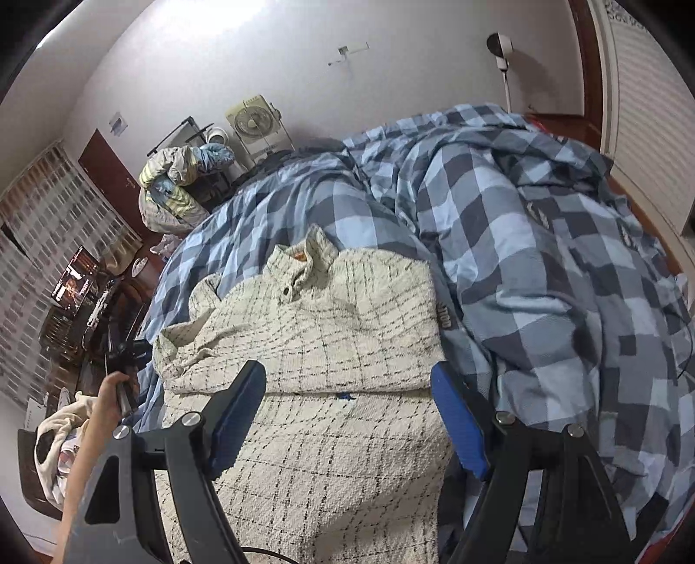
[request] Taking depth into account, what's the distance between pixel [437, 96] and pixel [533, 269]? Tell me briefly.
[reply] distance from pixel [437, 96] to pixel [533, 269] is roughly 2297 mm
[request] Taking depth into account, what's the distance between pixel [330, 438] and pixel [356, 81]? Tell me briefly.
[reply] distance from pixel [330, 438] to pixel [356, 81] is roughly 2442 mm
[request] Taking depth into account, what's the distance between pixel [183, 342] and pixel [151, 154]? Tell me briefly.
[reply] distance from pixel [183, 342] to pixel [151, 154] is roughly 2875 mm
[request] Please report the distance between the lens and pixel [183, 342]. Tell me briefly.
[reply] The picture puts pixel [183, 342] at a depth of 496 mm.
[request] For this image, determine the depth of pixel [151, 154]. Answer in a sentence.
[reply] The estimated depth of pixel [151, 154] from the camera is 2003 mm.
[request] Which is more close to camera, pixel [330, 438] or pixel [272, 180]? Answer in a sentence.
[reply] Between pixel [330, 438] and pixel [272, 180], the one closer to the camera is pixel [330, 438].
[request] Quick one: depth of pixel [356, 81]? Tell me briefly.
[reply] The depth of pixel [356, 81] is 1711 mm.
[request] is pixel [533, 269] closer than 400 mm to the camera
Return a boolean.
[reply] true
